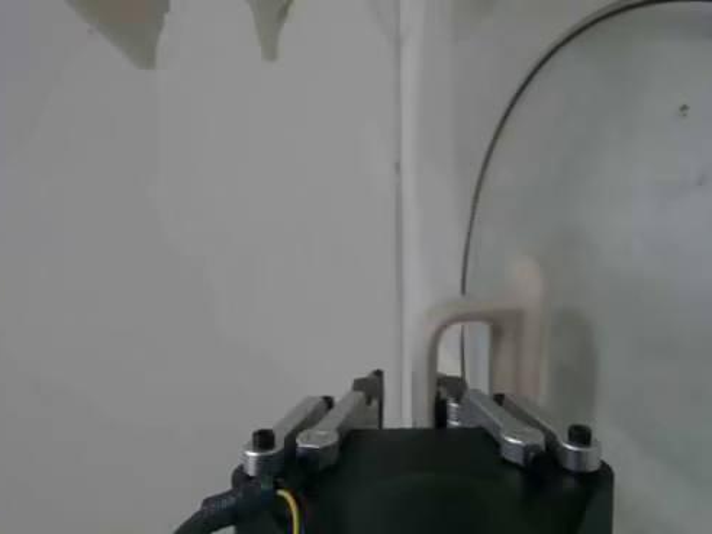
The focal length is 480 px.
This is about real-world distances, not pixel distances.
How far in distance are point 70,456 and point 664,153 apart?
0.61 meters

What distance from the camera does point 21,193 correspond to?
490mm

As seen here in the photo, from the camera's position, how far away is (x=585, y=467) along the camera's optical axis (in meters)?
0.15

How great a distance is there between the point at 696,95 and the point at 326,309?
450 mm

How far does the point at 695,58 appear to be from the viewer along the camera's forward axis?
0.14 metres

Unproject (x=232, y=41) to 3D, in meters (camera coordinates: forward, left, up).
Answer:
(0.504, 0.128, 0.235)

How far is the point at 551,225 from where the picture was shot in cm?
21.9

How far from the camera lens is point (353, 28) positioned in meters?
0.52

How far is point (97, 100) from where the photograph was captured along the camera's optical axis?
491mm

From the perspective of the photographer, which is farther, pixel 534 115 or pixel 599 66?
pixel 534 115

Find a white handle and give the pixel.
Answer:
(428, 357)

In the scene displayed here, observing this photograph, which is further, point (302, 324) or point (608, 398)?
point (302, 324)

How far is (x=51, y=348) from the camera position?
0.51 metres

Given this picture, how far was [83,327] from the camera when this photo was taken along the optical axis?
51.4 centimetres

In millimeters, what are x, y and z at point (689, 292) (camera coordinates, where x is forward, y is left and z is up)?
(139, -102, -8)

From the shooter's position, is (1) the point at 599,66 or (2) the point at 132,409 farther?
(2) the point at 132,409

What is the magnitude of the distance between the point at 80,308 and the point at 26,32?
272mm

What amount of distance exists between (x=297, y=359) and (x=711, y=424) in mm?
459
